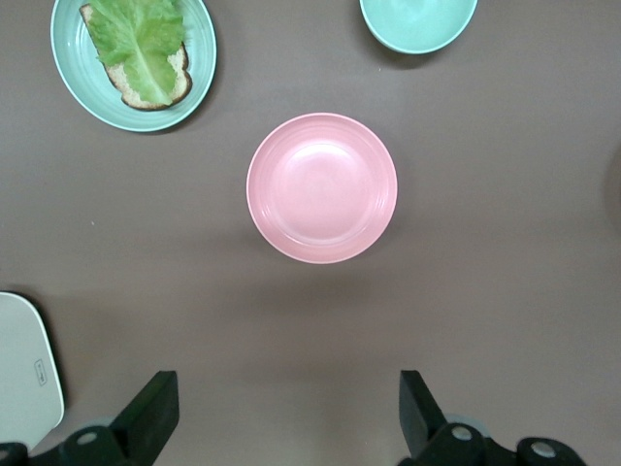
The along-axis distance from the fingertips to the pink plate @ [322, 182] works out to 14.2 inches.
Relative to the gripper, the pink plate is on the right.
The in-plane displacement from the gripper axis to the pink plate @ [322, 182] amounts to 0.9 inches to the right and 4.2 inches up.
